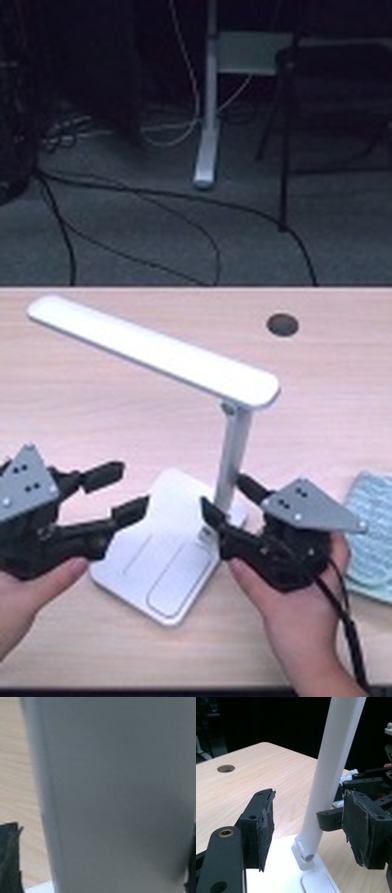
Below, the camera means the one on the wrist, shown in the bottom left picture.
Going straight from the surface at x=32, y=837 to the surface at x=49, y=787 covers 235 mm.
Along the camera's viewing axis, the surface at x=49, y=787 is 70 mm out.
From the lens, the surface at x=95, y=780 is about 73 mm away.
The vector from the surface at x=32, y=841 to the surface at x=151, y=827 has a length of 221 mm.
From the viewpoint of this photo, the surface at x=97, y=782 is 73 mm away.
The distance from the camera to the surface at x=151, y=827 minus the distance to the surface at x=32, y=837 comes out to -214 mm.
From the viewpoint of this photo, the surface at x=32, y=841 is 294 mm away.
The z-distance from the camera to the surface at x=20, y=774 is 389 mm.
